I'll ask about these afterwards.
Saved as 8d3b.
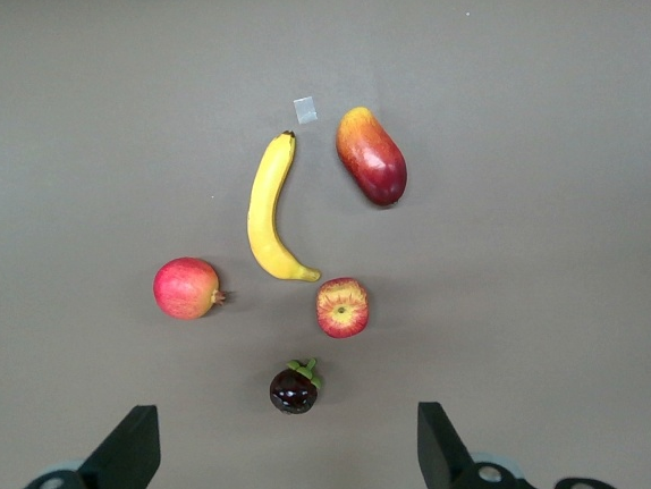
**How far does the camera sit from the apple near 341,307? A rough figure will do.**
53 cm.

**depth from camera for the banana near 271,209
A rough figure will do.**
54 cm.

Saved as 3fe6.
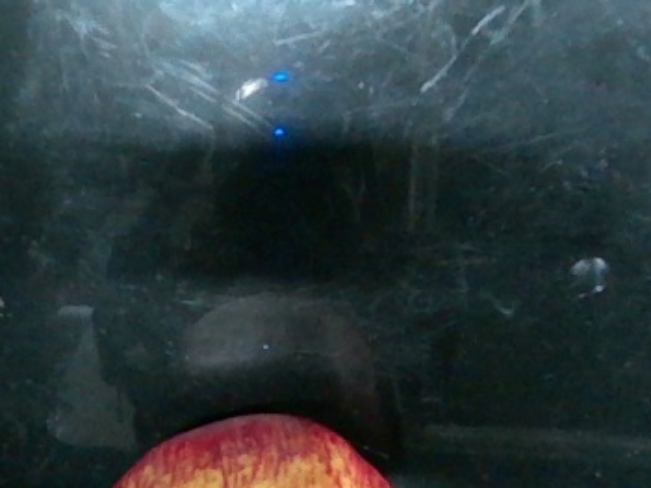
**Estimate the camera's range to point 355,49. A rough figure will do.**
15 cm.

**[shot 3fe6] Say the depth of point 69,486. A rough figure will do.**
18 cm.

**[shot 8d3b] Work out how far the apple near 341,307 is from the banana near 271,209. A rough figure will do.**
15 cm.

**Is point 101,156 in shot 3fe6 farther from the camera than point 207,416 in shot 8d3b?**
No.

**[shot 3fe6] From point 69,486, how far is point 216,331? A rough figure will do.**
6 cm.

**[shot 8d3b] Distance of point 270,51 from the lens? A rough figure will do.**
54 cm.

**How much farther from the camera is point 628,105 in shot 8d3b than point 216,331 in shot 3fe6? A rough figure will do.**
38 cm.

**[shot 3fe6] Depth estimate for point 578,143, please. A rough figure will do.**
16 cm.

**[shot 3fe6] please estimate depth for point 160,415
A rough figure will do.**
17 cm.

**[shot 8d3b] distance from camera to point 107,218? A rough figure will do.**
58 cm.

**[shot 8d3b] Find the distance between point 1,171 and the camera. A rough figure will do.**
57 cm.

